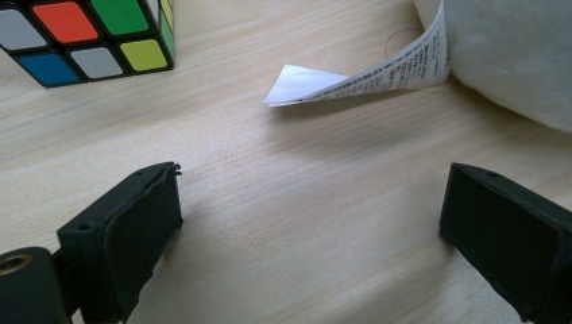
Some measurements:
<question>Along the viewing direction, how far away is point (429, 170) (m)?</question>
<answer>Point (429, 170) sits 0.109m from the camera.</answer>
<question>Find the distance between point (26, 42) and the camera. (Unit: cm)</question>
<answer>Point (26, 42) appears at a camera distance of 10.6cm.</answer>
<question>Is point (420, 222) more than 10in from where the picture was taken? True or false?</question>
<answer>False.</answer>
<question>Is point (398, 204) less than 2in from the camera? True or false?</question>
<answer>False.</answer>
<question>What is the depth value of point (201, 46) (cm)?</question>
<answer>Point (201, 46) sits 13.8cm from the camera.</answer>
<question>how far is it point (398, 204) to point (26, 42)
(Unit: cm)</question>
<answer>Point (398, 204) and point (26, 42) are 14.6cm apart.</answer>
